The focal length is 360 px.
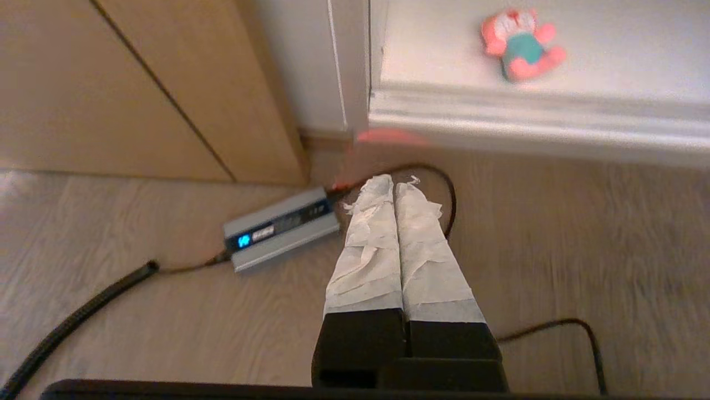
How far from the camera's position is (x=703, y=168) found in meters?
0.751

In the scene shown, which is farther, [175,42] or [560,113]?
[560,113]

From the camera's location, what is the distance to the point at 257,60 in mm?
441

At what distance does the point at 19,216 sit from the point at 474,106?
1.009 m

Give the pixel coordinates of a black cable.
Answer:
[454, 196]

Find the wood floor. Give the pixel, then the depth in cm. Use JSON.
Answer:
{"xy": [582, 234], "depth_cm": 70.9}

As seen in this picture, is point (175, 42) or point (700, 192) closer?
point (175, 42)

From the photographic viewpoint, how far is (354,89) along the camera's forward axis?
0.657 m

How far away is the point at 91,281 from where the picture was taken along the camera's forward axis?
0.718 m

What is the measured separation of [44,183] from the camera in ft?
2.663

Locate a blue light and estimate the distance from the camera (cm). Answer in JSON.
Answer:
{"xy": [244, 241], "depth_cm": 67.9}

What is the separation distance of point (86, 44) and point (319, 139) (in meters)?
0.431

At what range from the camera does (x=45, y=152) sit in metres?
0.712

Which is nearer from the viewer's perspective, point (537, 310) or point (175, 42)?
point (175, 42)

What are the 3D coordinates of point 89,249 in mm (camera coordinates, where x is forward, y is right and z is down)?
(745, -550, 94)

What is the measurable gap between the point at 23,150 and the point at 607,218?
1175 millimetres

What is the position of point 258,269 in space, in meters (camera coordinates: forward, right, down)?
(0.696, -0.186, 0.125)

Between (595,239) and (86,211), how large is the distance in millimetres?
1060

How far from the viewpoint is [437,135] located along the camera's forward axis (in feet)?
2.522

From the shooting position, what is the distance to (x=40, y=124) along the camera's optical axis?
0.615 m
